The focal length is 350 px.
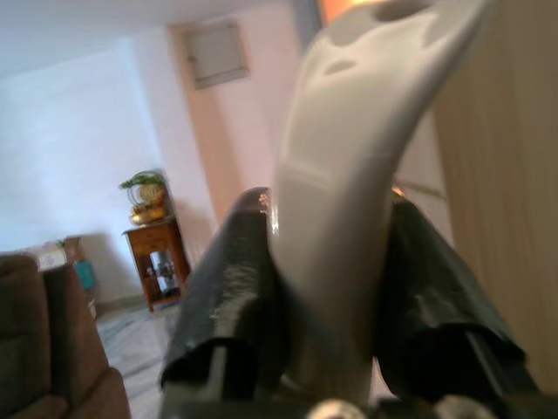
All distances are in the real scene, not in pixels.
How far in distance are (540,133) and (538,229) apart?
0.782ft

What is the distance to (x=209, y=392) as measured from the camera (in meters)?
0.074

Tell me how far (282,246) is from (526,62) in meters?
1.051

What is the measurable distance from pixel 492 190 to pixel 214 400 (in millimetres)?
989

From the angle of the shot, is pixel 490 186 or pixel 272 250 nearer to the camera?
pixel 272 250

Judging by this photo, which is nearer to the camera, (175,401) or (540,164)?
(175,401)

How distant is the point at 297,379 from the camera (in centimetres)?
6.8

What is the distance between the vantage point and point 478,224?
908 mm

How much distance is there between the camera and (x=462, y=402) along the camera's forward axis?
0.067 metres

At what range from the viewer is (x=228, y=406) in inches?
2.72

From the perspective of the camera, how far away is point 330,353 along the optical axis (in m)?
0.065

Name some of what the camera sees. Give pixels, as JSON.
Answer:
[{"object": "wooden side table", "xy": [158, 263]}]

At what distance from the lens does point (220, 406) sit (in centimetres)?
6.9

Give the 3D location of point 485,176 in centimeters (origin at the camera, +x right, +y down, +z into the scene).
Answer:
(51.7, -7.1, 88.8)

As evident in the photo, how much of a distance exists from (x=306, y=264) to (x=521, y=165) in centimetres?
101.6

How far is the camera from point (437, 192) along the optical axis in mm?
1029

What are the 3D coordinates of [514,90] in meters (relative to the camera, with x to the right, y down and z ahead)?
(0.574, -0.280, 0.864)
